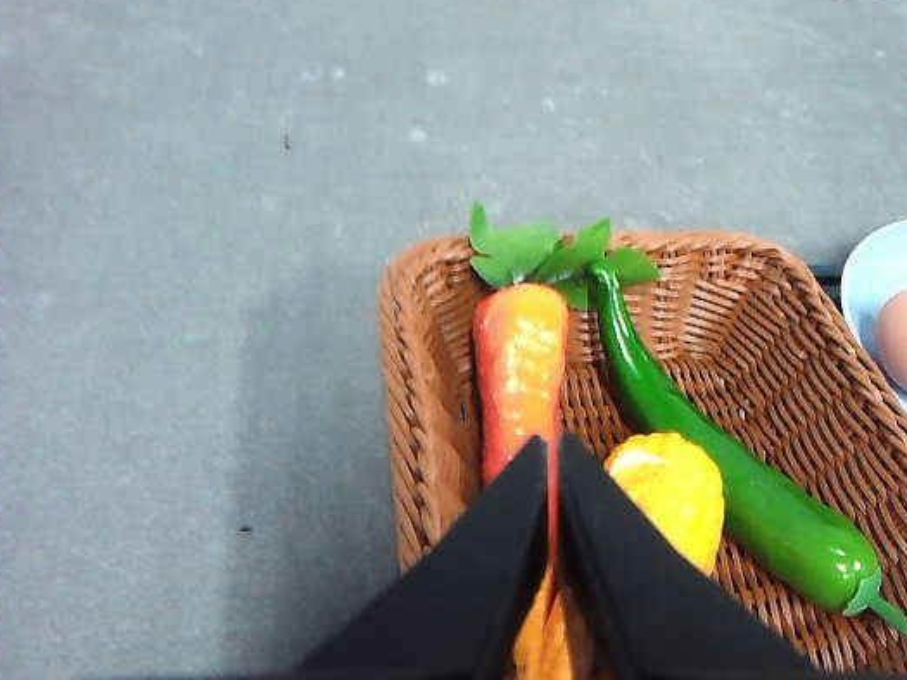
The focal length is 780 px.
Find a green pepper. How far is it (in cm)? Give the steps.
Location: (807, 542)
Endpoints: (598, 322), (866, 608)
Span in pixels = sqrt((866 - 598)^2 + (608 - 322)^2) = 392 px
True span: about 14.5 cm
Depth = focal length * true span / span in pixels = 780 * 14.5 / 392 = 28.9 cm
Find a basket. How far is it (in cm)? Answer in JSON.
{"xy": [738, 318], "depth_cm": 38.1}
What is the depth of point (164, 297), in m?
0.373
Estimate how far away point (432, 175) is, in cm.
47.6
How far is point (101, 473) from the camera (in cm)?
30.5
